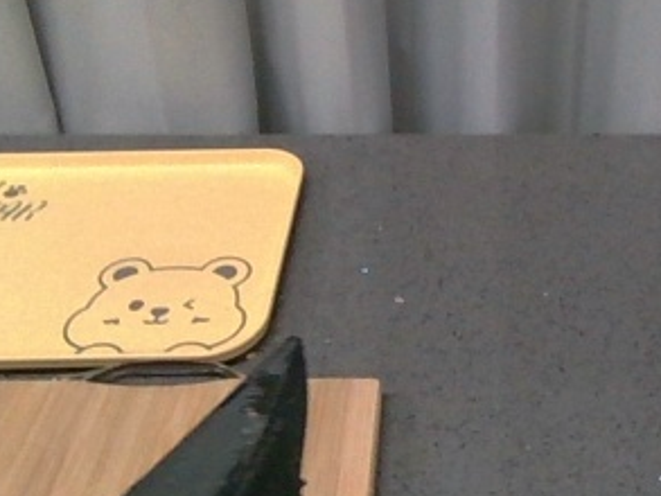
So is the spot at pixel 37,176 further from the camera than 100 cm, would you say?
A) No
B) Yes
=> A)
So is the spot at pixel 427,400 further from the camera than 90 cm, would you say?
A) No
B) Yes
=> A)
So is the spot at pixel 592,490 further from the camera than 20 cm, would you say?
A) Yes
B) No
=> A)
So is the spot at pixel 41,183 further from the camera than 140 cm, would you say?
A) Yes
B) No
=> B)
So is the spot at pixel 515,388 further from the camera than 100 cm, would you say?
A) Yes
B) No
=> B)
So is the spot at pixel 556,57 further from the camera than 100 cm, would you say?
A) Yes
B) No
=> B)
